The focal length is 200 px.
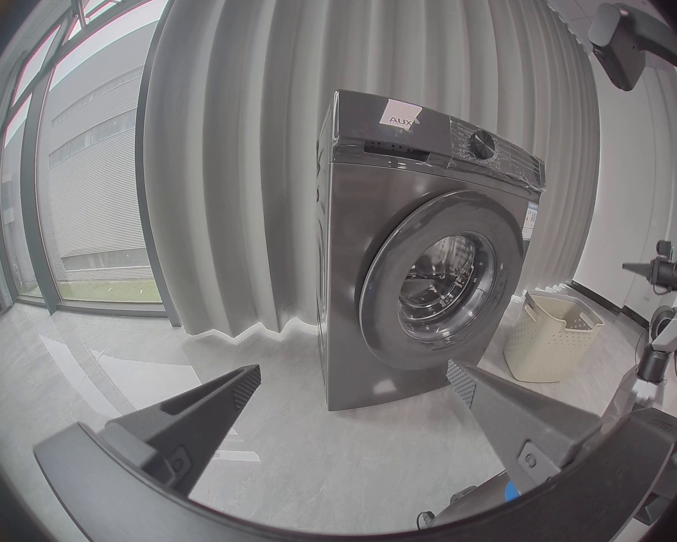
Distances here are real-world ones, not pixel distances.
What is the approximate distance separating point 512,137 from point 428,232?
40.94 inches

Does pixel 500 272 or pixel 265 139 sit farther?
pixel 265 139

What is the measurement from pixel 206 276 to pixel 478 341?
3.472ft

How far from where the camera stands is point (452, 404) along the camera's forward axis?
589 millimetres

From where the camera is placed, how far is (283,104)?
0.560m

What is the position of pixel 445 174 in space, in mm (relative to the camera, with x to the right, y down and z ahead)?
(198, -179, 318)

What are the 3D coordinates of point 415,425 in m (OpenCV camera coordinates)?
(0.246, 0.514, 0.535)

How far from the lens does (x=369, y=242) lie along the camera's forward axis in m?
0.358

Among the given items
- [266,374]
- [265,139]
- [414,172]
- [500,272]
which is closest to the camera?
[414,172]

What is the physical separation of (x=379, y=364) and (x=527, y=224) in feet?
1.863

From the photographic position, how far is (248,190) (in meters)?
0.656

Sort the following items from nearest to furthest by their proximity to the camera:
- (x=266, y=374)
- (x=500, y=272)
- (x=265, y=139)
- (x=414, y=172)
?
(x=414, y=172) → (x=500, y=272) → (x=265, y=139) → (x=266, y=374)

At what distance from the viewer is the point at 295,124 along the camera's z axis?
1.998 ft

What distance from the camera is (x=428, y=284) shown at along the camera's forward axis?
1.694 feet

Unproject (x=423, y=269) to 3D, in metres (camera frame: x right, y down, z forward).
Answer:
(0.212, -0.003, 0.471)

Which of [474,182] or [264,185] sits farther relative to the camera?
[264,185]

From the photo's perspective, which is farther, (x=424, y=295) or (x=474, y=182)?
(x=424, y=295)

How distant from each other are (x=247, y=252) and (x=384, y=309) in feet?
2.053

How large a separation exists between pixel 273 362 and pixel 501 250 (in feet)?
2.963

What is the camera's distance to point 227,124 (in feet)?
1.789

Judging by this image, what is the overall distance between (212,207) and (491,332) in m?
1.077

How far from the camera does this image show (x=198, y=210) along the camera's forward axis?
2.059 ft

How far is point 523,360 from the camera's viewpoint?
60.4 cm
